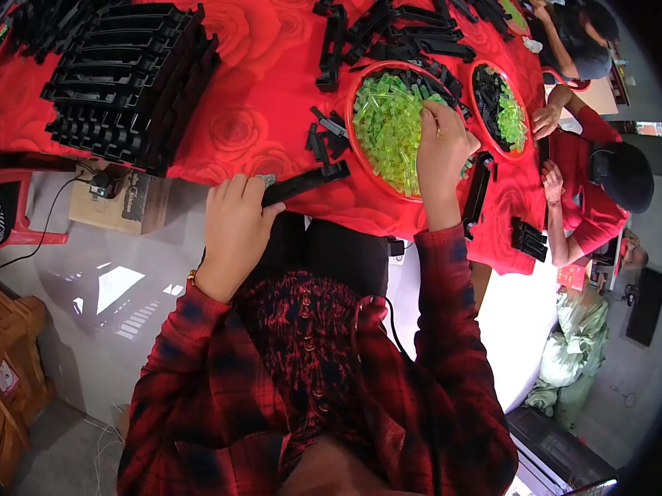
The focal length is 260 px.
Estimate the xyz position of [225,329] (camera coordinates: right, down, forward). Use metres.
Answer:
(-0.128, 0.102, 0.284)

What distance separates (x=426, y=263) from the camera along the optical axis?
0.358 metres

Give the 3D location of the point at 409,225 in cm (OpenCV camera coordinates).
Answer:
(14.1, -4.0, 43.9)

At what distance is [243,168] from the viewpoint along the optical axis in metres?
0.348

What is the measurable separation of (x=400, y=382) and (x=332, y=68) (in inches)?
17.40

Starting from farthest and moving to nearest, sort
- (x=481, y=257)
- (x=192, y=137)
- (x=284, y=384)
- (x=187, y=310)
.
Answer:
(x=481, y=257)
(x=192, y=137)
(x=187, y=310)
(x=284, y=384)

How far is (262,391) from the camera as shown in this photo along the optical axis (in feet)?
0.642

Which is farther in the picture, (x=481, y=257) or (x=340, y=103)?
(x=481, y=257)

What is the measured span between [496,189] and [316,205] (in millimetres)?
435

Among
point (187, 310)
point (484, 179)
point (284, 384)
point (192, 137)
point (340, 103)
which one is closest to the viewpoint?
point (284, 384)

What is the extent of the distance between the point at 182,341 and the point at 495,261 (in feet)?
2.171

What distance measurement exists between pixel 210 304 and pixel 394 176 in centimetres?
31.3

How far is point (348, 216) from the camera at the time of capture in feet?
1.358

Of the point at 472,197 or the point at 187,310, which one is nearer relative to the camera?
the point at 187,310

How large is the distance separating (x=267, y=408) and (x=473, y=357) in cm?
25.0

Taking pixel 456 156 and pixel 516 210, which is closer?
pixel 456 156

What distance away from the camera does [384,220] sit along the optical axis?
42.3 cm

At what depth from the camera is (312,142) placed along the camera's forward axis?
1.196 feet

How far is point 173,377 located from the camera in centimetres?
23.2

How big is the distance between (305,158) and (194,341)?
30.2 centimetres

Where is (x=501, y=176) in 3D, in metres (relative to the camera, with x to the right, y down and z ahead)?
(0.416, -0.169, 0.495)

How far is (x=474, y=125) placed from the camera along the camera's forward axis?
0.453 metres

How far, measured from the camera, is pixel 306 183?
0.351 m
